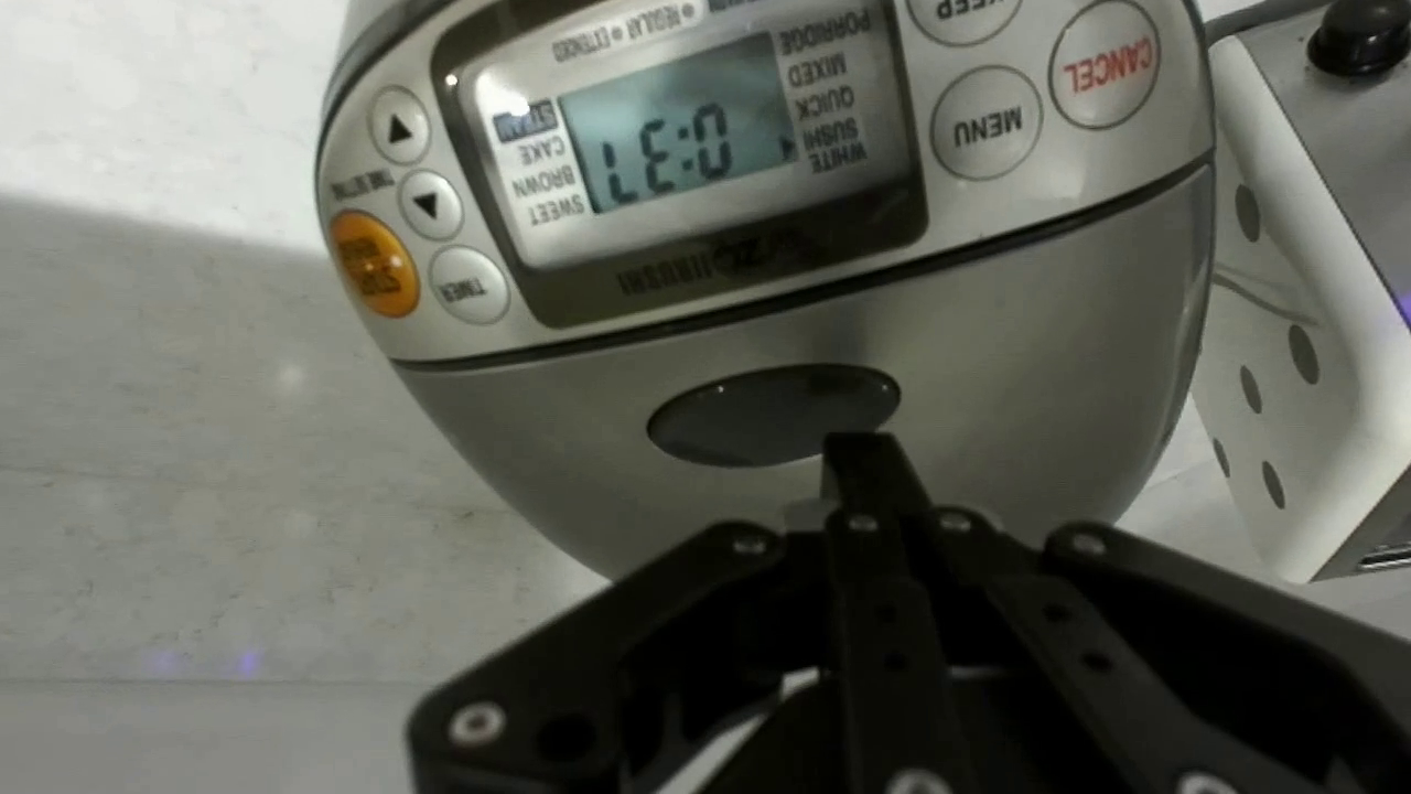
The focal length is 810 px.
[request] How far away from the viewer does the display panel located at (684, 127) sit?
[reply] About 15.6cm
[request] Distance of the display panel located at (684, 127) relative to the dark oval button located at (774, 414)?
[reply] About 6.8cm
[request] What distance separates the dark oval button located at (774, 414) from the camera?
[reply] About 18.9cm
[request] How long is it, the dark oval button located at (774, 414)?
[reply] About 6.0cm
